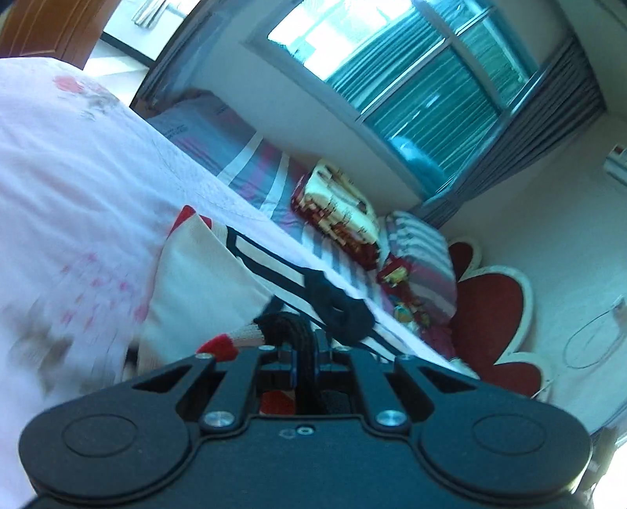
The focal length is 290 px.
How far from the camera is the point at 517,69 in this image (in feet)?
4.336

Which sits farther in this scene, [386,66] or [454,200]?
[454,200]

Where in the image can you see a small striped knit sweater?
[204,290]

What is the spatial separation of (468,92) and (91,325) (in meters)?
2.238

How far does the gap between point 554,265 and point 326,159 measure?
159.8cm

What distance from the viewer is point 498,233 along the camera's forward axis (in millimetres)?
1810

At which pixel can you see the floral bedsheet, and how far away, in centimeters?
(71, 196), 16.8 centimeters

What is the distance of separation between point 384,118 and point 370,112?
13.9cm

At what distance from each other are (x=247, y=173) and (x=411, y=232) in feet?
3.323

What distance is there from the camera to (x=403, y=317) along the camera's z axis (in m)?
1.298

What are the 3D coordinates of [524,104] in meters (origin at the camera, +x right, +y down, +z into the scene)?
(1.459, -1.097, 1.318)

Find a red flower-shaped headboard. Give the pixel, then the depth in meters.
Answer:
(494, 313), 1.476 meters

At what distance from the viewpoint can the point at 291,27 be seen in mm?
1354

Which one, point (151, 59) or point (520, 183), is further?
point (151, 59)

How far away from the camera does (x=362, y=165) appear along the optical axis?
175.1 cm

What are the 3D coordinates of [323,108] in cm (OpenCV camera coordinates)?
(9.1, -94.0, 154.4)

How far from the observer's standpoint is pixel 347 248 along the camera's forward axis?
129.0 cm

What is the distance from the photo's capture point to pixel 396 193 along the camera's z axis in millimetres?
1871

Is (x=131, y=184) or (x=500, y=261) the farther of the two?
(x=500, y=261)

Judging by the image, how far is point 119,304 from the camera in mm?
182
